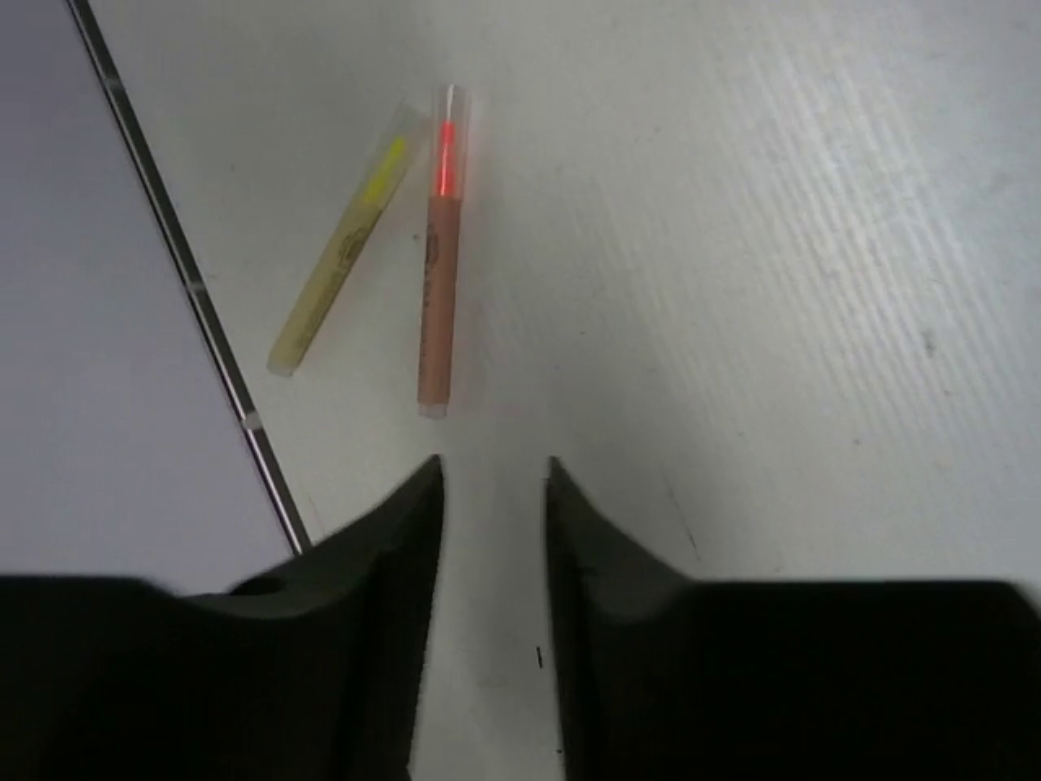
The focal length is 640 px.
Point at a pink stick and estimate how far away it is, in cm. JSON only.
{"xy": [436, 269], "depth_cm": 23.3}
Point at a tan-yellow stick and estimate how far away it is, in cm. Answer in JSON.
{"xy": [339, 274], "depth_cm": 24.7}
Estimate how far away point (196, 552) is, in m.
0.299
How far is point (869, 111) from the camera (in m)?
0.189
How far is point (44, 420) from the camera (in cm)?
31.7
